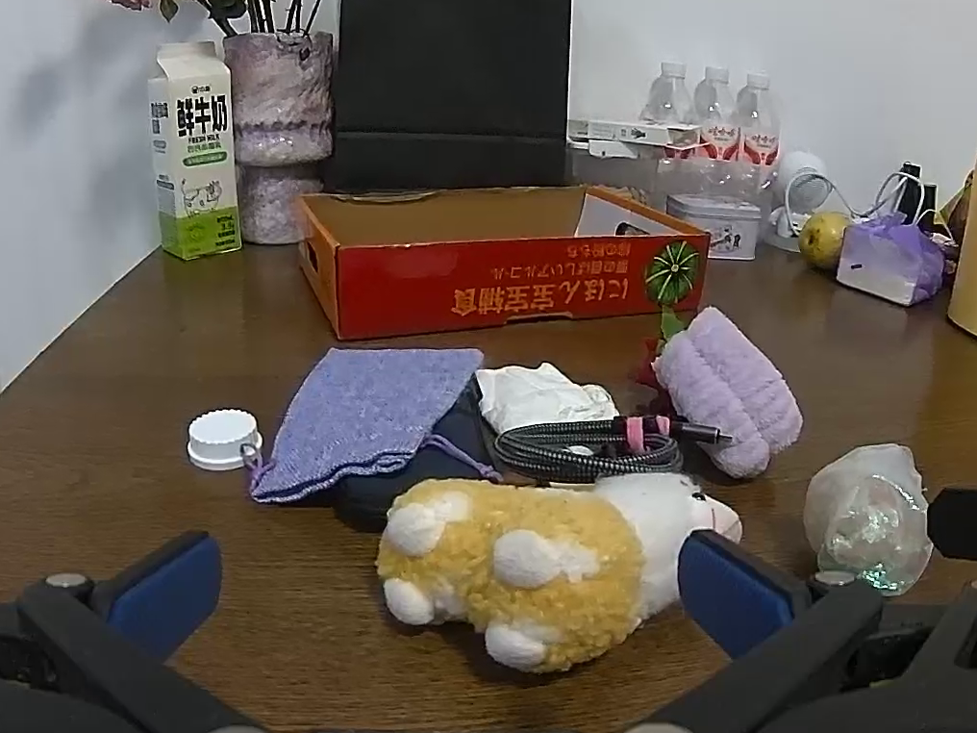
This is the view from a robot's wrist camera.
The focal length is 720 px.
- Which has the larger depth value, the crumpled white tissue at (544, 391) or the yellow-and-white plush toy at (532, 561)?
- The crumpled white tissue
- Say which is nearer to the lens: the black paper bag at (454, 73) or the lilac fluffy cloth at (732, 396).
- The lilac fluffy cloth
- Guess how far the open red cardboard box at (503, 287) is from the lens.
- 54.8 centimeters
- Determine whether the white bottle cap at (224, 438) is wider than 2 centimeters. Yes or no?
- Yes
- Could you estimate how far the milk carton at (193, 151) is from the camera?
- 70.1 centimeters
